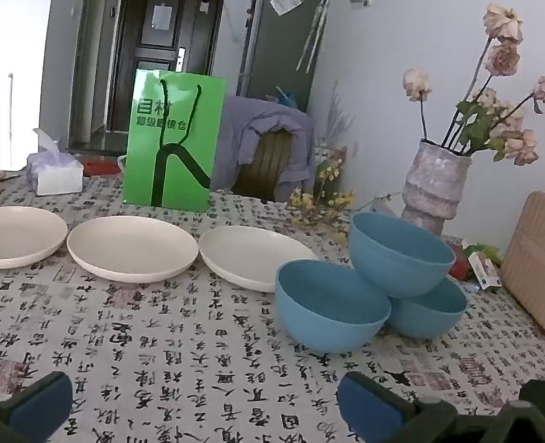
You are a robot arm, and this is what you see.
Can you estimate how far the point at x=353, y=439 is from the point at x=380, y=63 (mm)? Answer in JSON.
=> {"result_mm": 2148}
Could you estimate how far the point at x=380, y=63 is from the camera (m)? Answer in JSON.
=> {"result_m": 2.153}
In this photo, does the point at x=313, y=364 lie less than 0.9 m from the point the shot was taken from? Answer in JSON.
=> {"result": true}
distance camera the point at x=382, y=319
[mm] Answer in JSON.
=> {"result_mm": 497}
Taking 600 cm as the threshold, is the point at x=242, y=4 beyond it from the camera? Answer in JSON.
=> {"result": false}
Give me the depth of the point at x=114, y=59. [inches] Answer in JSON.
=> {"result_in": 184.6}
